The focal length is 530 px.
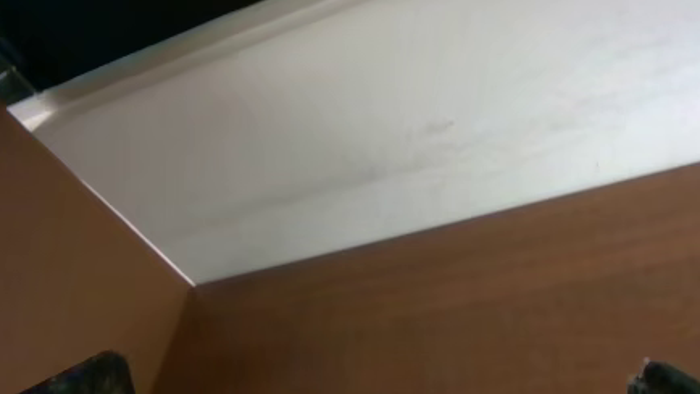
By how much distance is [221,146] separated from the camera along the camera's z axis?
2.447 feet

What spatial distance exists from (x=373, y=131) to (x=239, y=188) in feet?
0.75

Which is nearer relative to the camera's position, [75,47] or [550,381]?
[550,381]

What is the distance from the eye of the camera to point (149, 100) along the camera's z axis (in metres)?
0.71

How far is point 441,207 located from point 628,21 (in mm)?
350

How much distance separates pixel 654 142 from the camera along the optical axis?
2.163 feet

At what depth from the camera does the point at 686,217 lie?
24.35 inches

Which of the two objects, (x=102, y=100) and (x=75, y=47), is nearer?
(x=102, y=100)

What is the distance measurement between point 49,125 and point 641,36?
2.528 ft

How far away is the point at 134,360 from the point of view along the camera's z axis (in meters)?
0.81

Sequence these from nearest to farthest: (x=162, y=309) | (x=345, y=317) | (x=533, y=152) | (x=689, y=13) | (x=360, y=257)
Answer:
(x=689, y=13) < (x=533, y=152) < (x=345, y=317) < (x=360, y=257) < (x=162, y=309)

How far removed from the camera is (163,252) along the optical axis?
91.8 cm

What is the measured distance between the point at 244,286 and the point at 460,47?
53.6cm

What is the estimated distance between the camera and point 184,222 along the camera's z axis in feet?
2.82

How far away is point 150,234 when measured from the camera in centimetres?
88.9

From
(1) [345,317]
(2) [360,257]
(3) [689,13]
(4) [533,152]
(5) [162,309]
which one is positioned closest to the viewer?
(3) [689,13]

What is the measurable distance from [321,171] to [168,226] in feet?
0.95

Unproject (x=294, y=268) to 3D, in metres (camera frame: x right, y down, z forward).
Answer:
(-0.091, 0.119, 0.880)

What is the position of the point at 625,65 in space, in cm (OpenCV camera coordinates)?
(32.5, -15.6, 59.2)

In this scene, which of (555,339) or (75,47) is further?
(75,47)

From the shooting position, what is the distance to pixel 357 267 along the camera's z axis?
817 millimetres

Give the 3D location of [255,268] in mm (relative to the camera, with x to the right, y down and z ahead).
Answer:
(-161, 124, 920)

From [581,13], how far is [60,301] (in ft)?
2.44
